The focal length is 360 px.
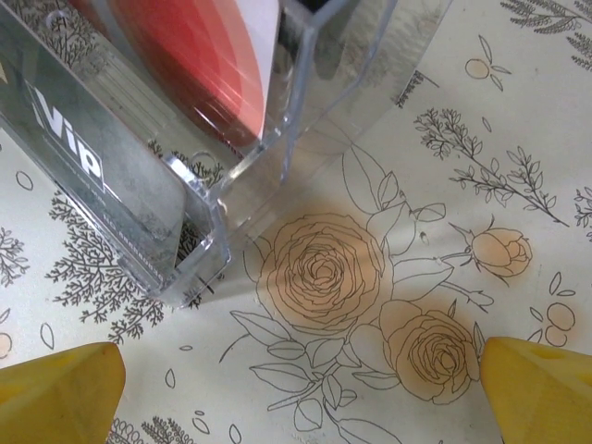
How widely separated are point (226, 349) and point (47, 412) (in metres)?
0.049

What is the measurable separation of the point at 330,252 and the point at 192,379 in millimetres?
56

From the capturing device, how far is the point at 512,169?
121 millimetres

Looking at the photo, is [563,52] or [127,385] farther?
[563,52]

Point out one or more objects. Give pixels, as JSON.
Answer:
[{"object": "clear rack", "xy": [251, 177]}]

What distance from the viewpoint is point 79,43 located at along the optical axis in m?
0.129

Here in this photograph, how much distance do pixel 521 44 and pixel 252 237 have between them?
119mm

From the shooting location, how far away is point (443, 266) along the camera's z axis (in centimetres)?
11.4

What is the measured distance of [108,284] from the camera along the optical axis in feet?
0.367

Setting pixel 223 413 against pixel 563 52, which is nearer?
pixel 223 413

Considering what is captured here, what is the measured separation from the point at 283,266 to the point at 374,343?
0.118ft

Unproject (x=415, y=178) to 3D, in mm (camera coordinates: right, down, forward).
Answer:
(39, -14, 120)

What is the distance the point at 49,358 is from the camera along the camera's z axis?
0.081 m

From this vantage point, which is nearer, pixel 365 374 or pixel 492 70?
pixel 365 374

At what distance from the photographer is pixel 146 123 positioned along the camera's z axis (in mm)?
123

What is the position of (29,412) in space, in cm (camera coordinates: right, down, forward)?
(-4.7, 3.4, 6.3)

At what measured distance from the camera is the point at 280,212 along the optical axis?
117 mm

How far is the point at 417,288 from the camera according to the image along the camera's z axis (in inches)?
4.43
